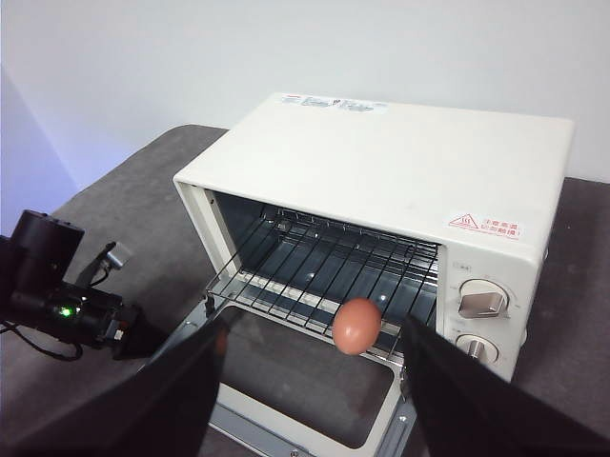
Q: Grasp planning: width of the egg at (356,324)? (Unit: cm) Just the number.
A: 4.7
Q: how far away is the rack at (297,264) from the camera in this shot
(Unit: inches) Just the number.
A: 23.4
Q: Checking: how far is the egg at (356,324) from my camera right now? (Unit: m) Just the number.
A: 0.414
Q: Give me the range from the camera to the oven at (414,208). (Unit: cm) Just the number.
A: 36.3
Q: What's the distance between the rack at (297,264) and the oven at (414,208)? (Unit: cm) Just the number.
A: 26.4
